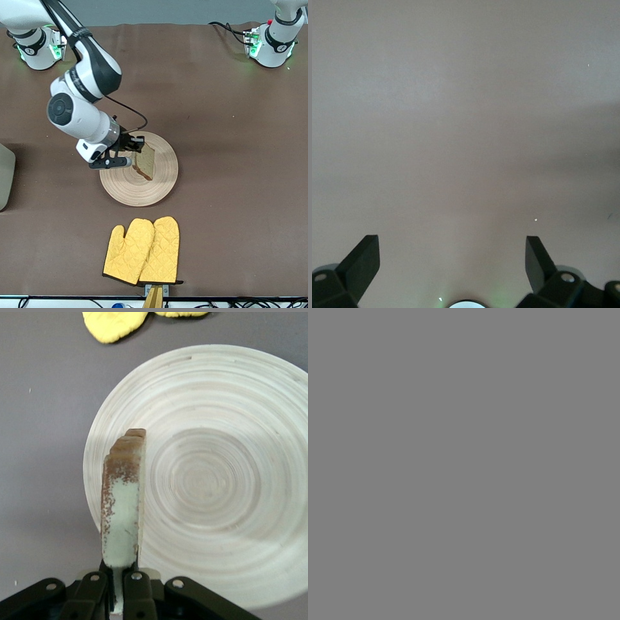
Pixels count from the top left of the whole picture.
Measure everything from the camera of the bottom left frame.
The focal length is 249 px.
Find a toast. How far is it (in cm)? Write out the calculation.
Pixel: (122, 498)
Edges: (101, 519), (139, 521)
Size in the image = √((139 - 101)² + (521 - 519)²) = 38 px
Actual size ≈ 1.9 cm
Distance from the camera = focal length · actual size / size in the image = 249 · 1.9 / 38 = 12.4 cm
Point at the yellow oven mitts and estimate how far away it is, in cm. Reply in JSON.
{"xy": [114, 323], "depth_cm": 30.4}
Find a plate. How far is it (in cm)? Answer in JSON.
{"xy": [252, 472], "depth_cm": 27.8}
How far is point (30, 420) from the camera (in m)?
0.40
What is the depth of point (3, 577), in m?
0.50
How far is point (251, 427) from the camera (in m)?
0.26
